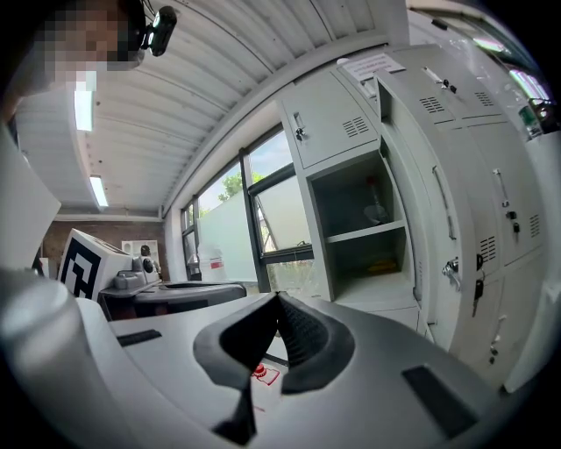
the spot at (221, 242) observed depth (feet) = 6.3
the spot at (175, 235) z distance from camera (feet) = 8.6
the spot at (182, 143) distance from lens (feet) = 4.9
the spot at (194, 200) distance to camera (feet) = 8.0
